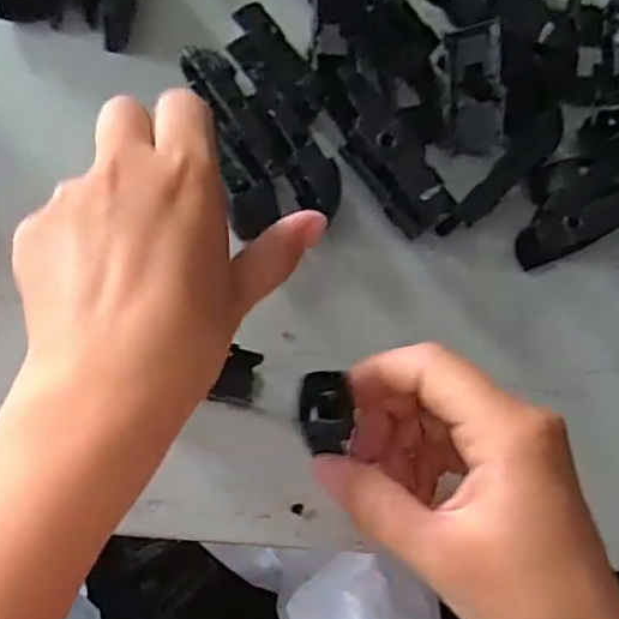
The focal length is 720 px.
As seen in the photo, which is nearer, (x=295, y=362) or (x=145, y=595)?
(x=295, y=362)

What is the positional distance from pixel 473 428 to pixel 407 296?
10.7 cm

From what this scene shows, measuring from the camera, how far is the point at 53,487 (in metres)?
0.187

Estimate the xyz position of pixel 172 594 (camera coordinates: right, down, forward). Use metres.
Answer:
(-0.126, 0.266, 0.628)

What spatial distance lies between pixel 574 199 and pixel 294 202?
0.416 ft

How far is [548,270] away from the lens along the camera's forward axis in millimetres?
363

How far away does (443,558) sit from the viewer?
0.760ft

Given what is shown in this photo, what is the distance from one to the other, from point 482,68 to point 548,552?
22.5 centimetres

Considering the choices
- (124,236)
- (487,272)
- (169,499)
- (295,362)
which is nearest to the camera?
(124,236)

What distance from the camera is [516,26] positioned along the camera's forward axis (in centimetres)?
37.6

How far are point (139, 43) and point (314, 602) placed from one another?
319mm

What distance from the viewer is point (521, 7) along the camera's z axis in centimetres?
37.9

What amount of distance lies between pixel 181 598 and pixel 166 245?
1.650ft

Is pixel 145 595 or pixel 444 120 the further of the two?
pixel 145 595

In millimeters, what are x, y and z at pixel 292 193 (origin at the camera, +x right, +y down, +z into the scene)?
(-10, -48, 327)

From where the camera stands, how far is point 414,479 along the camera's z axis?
28.7 cm

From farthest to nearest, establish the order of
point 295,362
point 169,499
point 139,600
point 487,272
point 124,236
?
point 139,600
point 487,272
point 295,362
point 169,499
point 124,236

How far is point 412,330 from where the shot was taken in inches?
13.23

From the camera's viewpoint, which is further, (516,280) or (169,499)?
(516,280)

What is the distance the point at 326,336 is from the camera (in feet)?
1.064

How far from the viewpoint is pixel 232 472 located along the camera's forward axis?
293 mm

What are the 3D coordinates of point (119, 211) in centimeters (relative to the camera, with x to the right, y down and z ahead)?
(-6.0, -3.0, 22.7)
